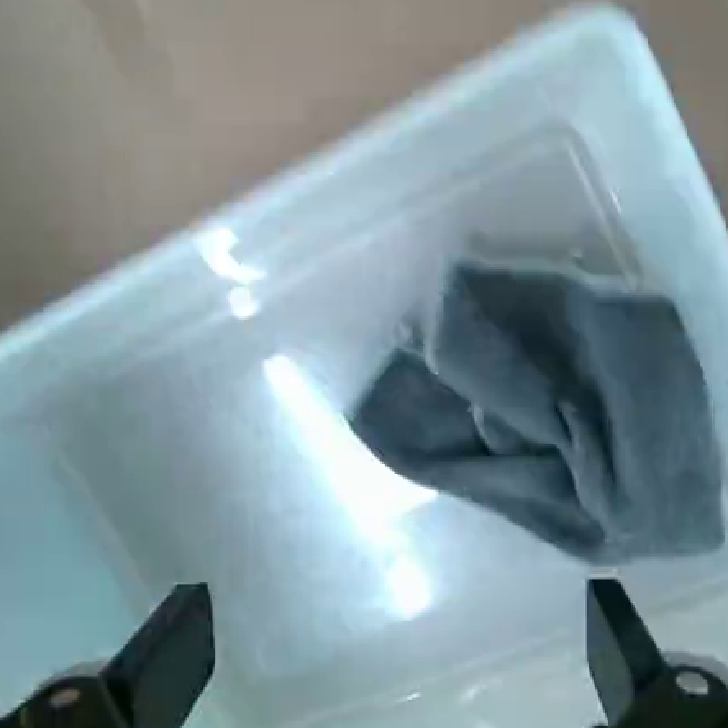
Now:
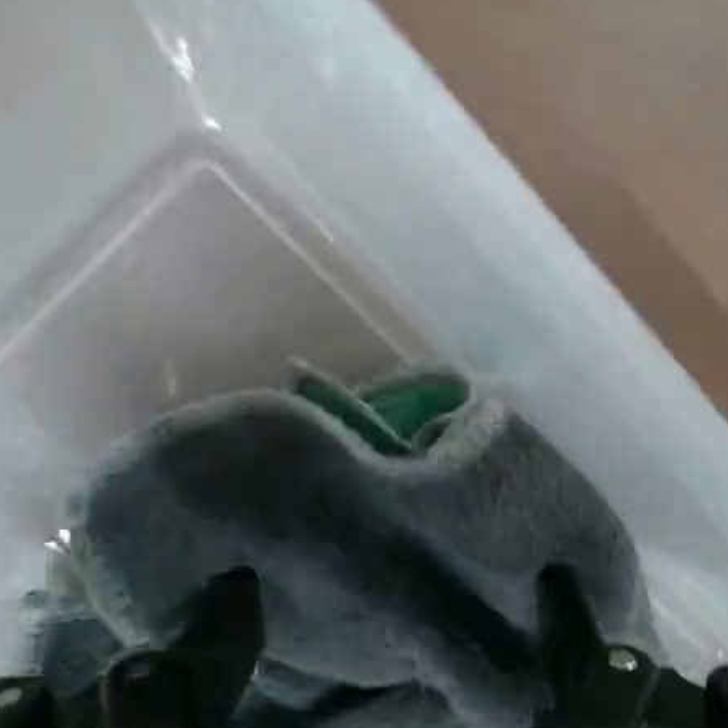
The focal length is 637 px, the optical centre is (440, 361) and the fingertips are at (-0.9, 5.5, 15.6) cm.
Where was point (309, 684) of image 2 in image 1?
[507, 434]
